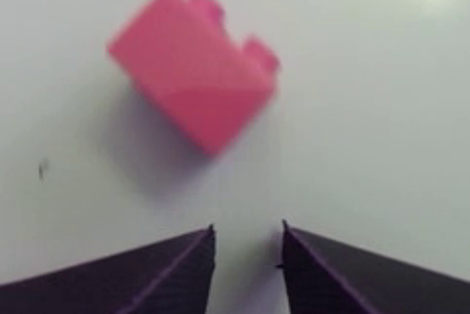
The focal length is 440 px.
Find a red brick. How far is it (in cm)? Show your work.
Pixel: (192, 67)
Edge pixels: (139, 10), (255, 118)
Size in pixels = √((255 - 139)² + (118 - 10)²) = 158 px
Physical size ≈ 3.2 cm
Depth = focal length · physical size / size in pixels = 440 · 3.2 / 158 = 8.9 cm
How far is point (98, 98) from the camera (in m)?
0.116
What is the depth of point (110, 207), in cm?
11.5
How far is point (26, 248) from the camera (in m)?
0.114
